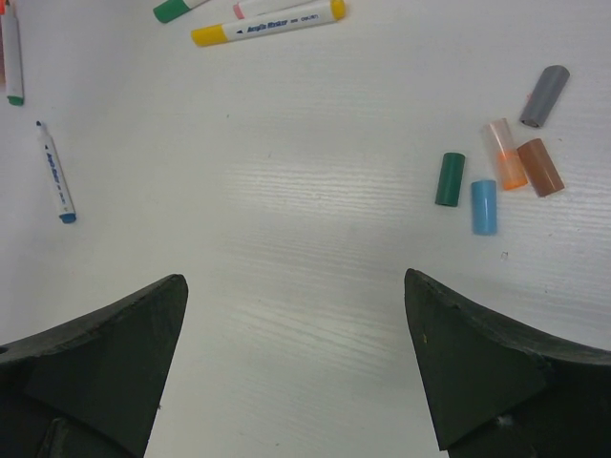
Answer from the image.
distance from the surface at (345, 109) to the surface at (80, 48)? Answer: 0.280 meters
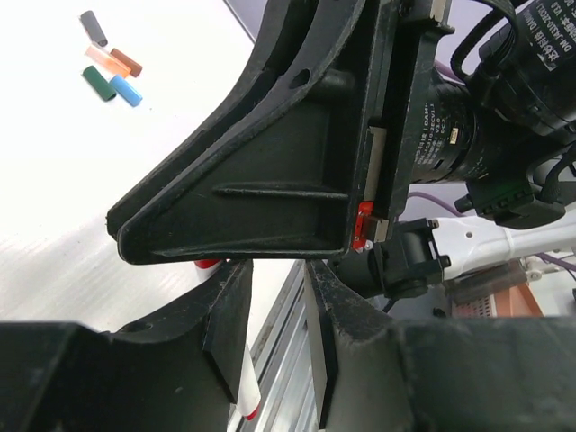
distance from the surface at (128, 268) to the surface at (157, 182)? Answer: 0.186 meters
